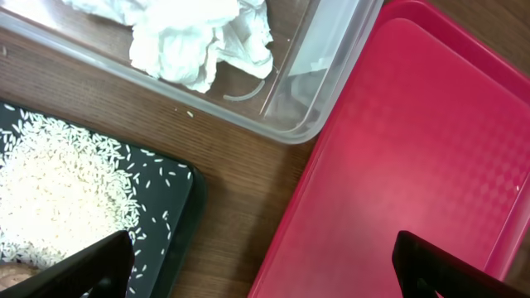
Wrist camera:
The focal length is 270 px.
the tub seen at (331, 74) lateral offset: Right 0.038 m.
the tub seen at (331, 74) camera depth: 0.150 m.
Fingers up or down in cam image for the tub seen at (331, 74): Up.
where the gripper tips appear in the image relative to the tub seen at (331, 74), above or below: Below.
